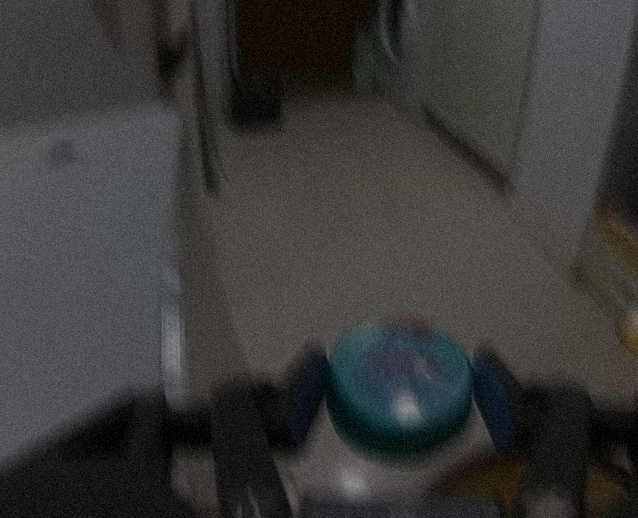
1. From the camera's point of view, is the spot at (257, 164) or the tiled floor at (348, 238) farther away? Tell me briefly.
It would be the spot at (257, 164).
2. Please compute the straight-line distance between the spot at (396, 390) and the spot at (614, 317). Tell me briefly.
I get 134.8 centimetres.
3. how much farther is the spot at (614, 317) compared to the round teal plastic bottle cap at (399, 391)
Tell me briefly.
Looks like 107.8 centimetres.
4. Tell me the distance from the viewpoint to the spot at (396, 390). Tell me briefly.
Its depth is about 13.4 centimetres.
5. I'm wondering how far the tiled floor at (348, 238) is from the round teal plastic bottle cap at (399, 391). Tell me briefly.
Roughly 149.0 centimetres in a straight line.
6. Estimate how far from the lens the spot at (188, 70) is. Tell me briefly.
Depth: 119.3 centimetres.
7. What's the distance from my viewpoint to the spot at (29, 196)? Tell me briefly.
Close to 31.0 centimetres.
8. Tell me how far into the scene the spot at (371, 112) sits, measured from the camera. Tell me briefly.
Roughly 259.3 centimetres from the viewpoint.
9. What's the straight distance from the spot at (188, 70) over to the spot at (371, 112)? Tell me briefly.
Looks like 156.3 centimetres.
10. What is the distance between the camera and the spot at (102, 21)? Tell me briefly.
Close to 81.3 centimetres.
